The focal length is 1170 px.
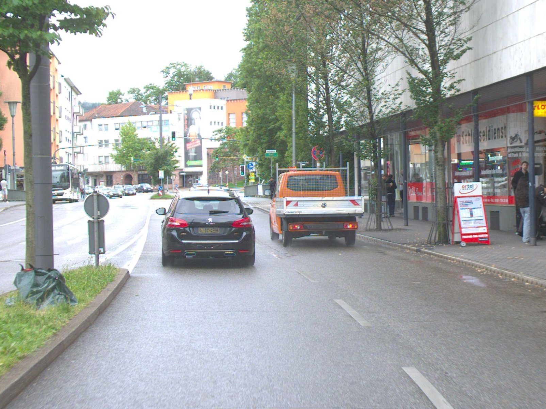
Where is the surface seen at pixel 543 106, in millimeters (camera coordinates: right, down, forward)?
(6912, -2476, 29750)

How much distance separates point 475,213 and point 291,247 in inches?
189

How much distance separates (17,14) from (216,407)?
5.85 metres

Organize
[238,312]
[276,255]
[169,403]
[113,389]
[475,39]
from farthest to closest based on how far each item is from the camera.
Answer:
1. [475,39]
2. [276,255]
3. [238,312]
4. [113,389]
5. [169,403]

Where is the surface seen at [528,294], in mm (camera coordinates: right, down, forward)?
(3636, 1271, 16597)

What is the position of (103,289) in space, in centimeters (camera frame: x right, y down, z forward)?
(-223, 111, 1545)

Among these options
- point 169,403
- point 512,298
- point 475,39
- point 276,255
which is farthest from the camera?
point 475,39

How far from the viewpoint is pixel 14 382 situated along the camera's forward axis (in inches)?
335

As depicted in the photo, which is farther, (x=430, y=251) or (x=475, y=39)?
(x=475, y=39)

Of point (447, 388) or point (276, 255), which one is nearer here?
point (447, 388)

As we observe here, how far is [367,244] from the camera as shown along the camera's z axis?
95.0ft

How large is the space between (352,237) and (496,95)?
502 centimetres

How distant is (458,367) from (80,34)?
19.8 ft

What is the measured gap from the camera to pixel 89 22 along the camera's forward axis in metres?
13.3

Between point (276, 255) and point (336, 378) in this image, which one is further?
point (276, 255)

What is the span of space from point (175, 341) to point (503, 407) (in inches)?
165

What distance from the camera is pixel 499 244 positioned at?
26.3 m

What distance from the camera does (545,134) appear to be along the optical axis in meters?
31.4

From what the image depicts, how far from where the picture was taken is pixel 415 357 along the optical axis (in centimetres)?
1067

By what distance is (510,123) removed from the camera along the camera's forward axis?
108ft

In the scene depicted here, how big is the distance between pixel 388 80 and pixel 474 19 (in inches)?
471

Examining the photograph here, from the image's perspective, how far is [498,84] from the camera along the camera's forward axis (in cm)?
2804

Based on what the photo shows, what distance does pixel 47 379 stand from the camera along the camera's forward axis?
9.25m
